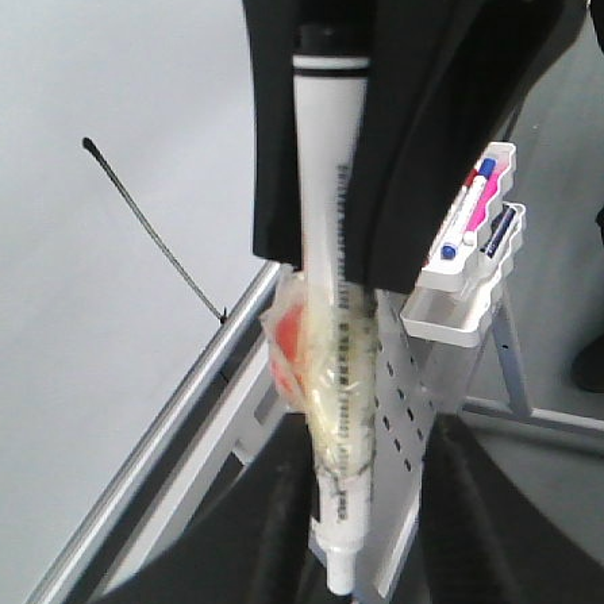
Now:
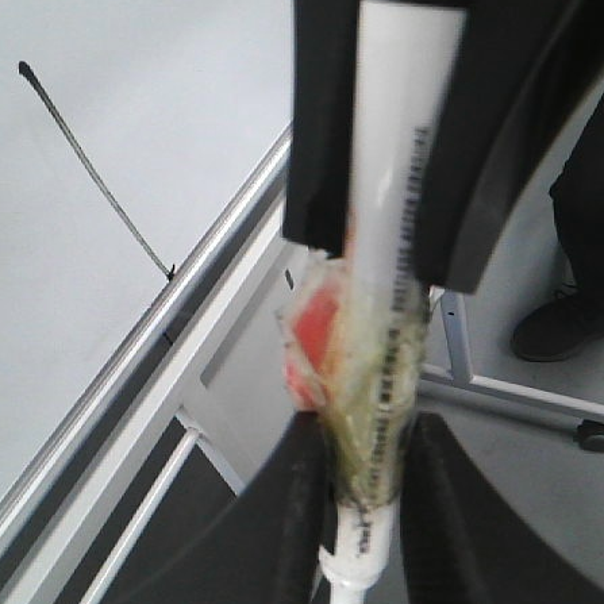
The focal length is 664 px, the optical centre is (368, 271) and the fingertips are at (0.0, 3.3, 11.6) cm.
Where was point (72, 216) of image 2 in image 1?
[133, 270]
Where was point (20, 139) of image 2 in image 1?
[88, 204]
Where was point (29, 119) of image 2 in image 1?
[94, 186]
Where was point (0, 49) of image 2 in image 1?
[68, 128]
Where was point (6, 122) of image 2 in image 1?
[75, 190]
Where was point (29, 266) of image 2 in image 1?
[97, 315]
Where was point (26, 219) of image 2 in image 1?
[94, 274]
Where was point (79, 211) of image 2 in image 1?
[139, 265]
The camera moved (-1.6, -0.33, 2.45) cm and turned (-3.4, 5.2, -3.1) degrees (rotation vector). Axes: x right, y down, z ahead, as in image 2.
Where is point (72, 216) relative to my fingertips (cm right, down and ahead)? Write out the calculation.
Same point in image 1: (133, 270)
Lens distortion: small
Without the rotation = (133, 270) rotated by (3.4, -5.2, 3.1) degrees = (64, 215)
Parallax in x = 64 - 72 = -8 px, too small to triangulate
Estimated depth ≈ 33.1 cm
Right of the camera ≈ -14.6 cm
Down from the camera ≈ -2.7 cm
From the fingertips = (right, down, depth) - fingertips = (-14.6, -2.7, 33.1) - (0.0, 3.3, 11.6) = (-14.6, -6.0, 21.5) cm
Would closing now pinch that exact spot? no
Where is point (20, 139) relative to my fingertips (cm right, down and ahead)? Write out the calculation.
Same point in image 1: (88, 204)
Lens distortion: small
Without the rotation = (88, 204) rotated by (3.4, -5.2, 3.1) degrees = (17, 142)
Parallax in x = 17 - 20 = -3 px, too small to triangulate
Estimated depth ≈ 29.9 cm
Right of the camera ≈ -15.4 cm
Down from the camera ≈ -5.9 cm
From the fingertips = (right, down, depth) - fingertips = (-15.4, -5.9, 29.9) - (0.0, 3.3, 11.6) = (-15.4, -9.2, 18.3) cm
Would closing now pinch that exact spot? no
